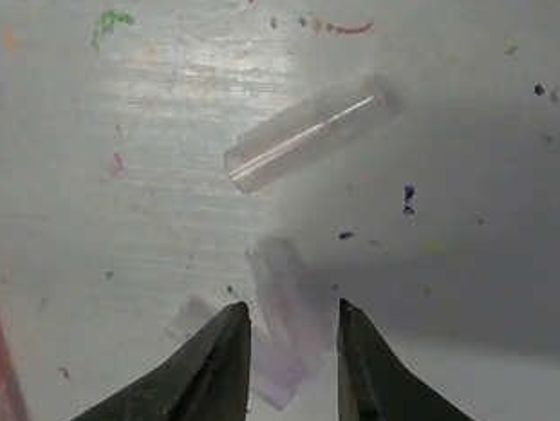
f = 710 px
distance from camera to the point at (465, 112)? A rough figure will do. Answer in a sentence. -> The estimated depth of the point at (465, 112) from the camera is 5 inches.
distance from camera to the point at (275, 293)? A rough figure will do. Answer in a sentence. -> The estimated depth of the point at (275, 293) from the camera is 6 inches.
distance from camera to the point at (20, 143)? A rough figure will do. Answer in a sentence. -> The estimated depth of the point at (20, 143) from the camera is 6 inches.
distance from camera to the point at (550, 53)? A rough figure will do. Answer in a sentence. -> The estimated depth of the point at (550, 53) from the camera is 5 inches.
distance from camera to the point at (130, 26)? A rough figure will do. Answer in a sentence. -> The estimated depth of the point at (130, 26) from the camera is 6 inches.
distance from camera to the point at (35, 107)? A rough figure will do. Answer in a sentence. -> The estimated depth of the point at (35, 107) from the camera is 6 inches.
